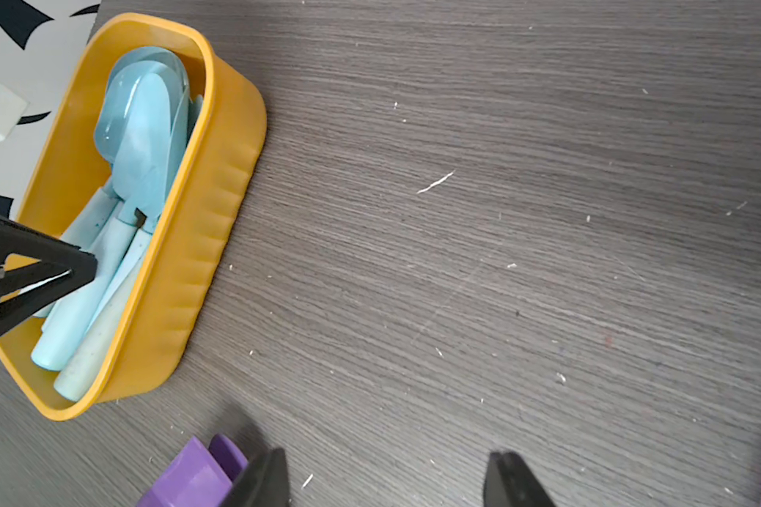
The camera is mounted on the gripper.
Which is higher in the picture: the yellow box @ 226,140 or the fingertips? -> the yellow box @ 226,140
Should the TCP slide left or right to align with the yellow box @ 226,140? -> left
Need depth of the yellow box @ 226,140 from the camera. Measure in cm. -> 31.4
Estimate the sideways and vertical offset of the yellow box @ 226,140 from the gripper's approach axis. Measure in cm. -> left by 10.9 / down by 2.4
